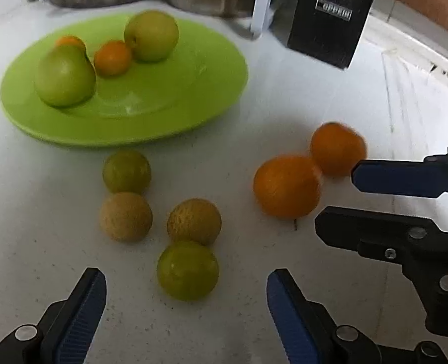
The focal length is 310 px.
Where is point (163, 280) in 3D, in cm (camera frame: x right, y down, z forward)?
(-2.7, 4.5, 13.4)

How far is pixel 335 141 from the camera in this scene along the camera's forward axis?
0.646 ft

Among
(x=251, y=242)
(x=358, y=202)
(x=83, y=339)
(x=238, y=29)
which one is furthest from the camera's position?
(x=238, y=29)

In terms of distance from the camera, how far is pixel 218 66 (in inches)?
10.43

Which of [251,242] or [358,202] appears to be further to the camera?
[358,202]

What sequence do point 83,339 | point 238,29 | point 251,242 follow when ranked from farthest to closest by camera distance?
1. point 238,29
2. point 251,242
3. point 83,339

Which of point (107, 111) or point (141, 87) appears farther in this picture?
point (141, 87)

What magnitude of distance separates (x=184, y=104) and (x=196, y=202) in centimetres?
9.8

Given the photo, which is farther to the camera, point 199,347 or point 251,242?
point 251,242

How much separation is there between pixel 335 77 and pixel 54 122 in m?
0.291

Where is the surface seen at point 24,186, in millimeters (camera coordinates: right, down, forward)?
(-129, 2, 170)

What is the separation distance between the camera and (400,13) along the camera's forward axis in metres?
0.397

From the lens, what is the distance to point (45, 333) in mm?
67

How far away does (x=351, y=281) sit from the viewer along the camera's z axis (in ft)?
0.551

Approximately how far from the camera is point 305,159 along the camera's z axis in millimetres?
174

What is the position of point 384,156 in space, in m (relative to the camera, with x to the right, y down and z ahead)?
(0.145, -0.024, 0.249)

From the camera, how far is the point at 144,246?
0.161 meters

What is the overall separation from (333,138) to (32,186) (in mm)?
203

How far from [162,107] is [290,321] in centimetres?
18.3

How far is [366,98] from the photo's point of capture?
308 mm

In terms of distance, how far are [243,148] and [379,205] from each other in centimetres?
11.2

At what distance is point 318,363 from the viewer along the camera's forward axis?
0.215 feet

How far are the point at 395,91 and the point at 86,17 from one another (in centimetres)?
42.1
